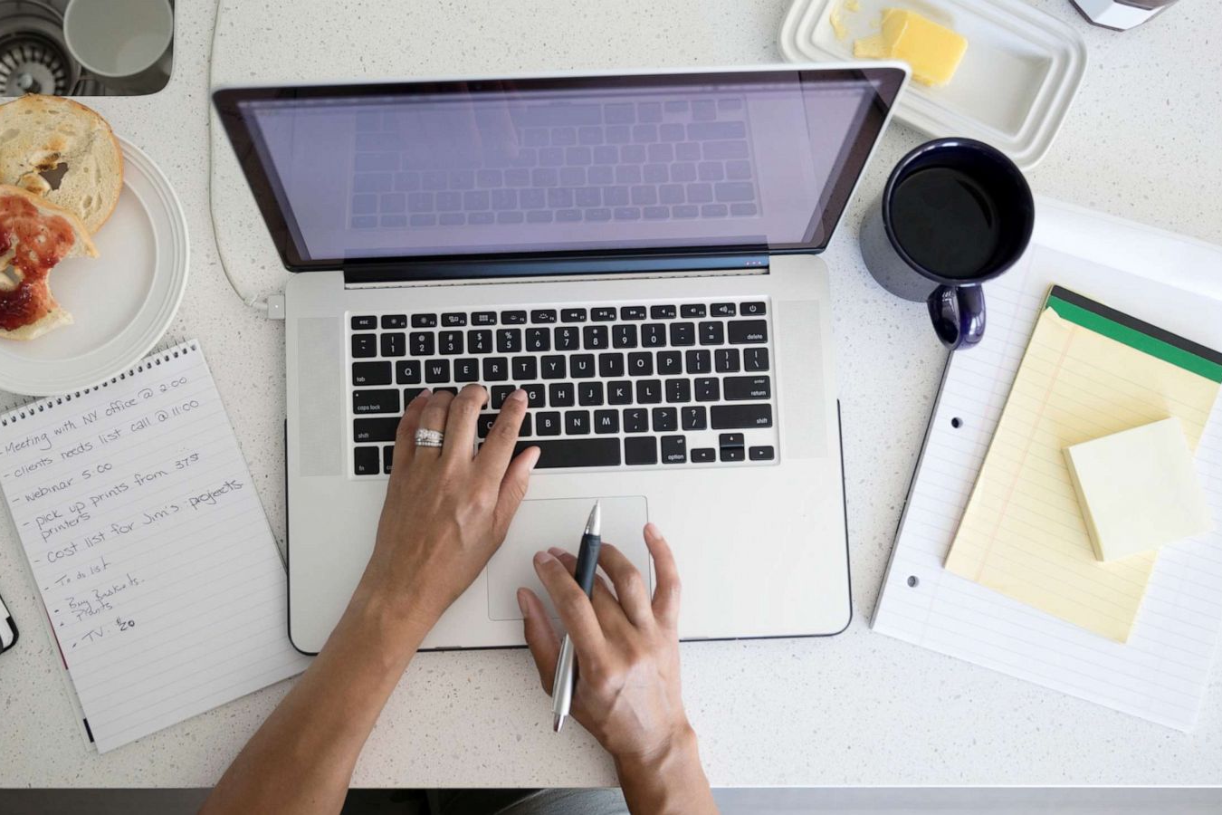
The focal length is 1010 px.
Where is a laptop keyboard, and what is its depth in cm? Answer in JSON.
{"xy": [580, 378], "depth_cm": 65.0}
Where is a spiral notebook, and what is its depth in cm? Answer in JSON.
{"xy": [147, 544], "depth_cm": 65.4}
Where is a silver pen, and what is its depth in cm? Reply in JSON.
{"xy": [568, 648], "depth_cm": 61.0}
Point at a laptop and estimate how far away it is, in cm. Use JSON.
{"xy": [573, 318], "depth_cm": 65.5}
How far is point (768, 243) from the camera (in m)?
0.650
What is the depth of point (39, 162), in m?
0.659
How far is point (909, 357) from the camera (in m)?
0.671
